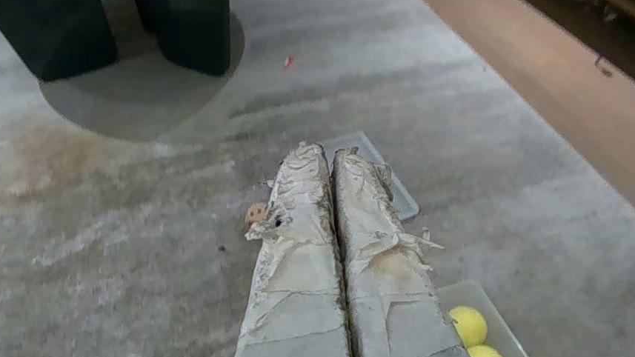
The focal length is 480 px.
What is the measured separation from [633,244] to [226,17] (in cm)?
102.6

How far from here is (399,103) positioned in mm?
1242

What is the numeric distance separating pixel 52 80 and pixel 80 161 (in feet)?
1.337

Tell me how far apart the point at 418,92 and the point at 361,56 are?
23.2cm

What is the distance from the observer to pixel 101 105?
1256mm

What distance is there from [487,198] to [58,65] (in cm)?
118.7

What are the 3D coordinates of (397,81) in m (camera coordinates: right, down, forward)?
(0.213, -0.260, 1.311)

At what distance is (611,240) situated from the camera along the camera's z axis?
924mm

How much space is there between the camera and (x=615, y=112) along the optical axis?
3.986 feet

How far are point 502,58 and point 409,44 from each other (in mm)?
266

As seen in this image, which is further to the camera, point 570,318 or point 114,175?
point 114,175

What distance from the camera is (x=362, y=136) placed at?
3.730 ft

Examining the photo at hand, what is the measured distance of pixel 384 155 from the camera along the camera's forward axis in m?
1.086

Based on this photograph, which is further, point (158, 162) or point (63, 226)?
point (158, 162)

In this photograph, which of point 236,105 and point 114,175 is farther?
point 236,105

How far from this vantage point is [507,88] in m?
1.288

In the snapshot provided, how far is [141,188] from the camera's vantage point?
1.031 metres

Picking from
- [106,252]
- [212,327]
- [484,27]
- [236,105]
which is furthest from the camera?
[484,27]

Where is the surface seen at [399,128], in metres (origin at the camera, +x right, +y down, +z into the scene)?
(0.195, -0.120, 1.167)

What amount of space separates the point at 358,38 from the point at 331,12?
0.664 ft

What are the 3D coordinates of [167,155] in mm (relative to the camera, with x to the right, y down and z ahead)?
(-355, -53, 1107)

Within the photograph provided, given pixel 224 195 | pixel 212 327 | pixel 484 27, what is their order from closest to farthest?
1. pixel 212 327
2. pixel 224 195
3. pixel 484 27

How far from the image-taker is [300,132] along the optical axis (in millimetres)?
1160
